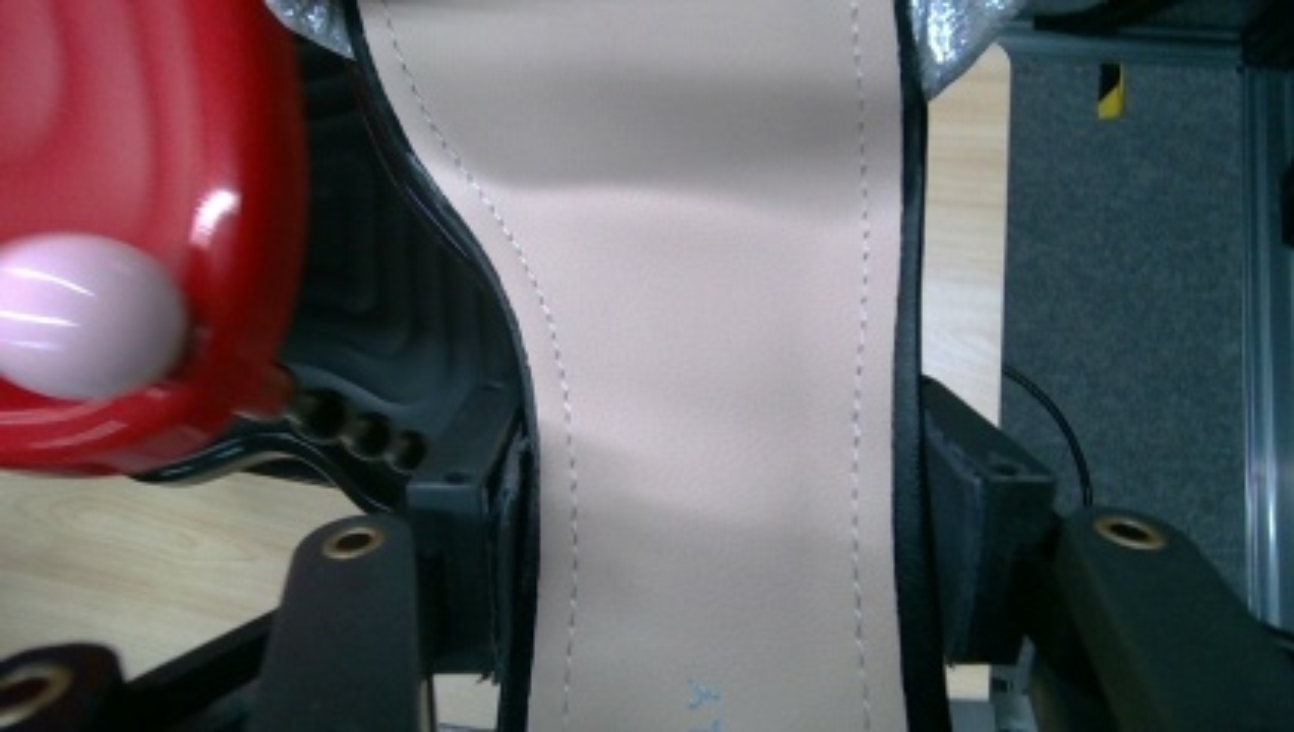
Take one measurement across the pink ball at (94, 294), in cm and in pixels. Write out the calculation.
Actual size ≈ 3.0 cm
Edges: (94, 236), (94, 401)
Apparent size = 401 − 236 = 165 px
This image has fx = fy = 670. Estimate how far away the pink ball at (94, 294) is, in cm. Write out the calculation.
Depth = focal length × actual size ÷ apparent size = 670 × 3.0 ÷ 165 = 12.2 cm
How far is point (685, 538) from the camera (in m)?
0.07
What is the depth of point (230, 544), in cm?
46.6
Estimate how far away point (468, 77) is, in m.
0.07
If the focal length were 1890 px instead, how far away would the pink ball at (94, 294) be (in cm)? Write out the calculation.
Depth = focal length × actual size ÷ apparent size = 1890 × 3.0 ÷ 165 = 34.4 cm
